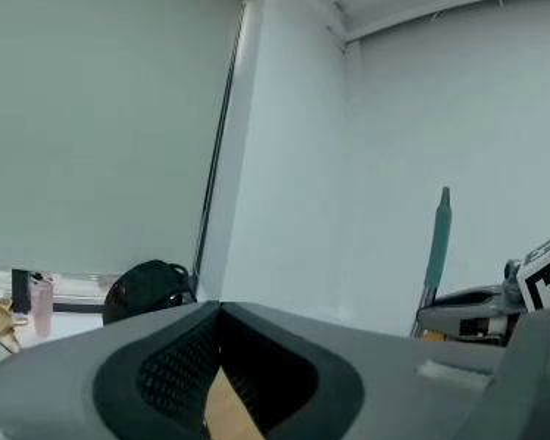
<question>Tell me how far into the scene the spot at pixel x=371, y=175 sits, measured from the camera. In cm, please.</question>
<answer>166.3</answer>
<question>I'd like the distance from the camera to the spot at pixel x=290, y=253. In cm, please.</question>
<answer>139.5</answer>
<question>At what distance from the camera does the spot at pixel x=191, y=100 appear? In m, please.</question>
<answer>1.026</answer>
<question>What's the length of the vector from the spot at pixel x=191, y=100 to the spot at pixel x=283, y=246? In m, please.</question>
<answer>0.976</answer>
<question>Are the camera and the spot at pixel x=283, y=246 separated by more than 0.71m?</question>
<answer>Yes.</answer>
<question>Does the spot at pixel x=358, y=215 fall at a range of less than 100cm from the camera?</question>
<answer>No.</answer>
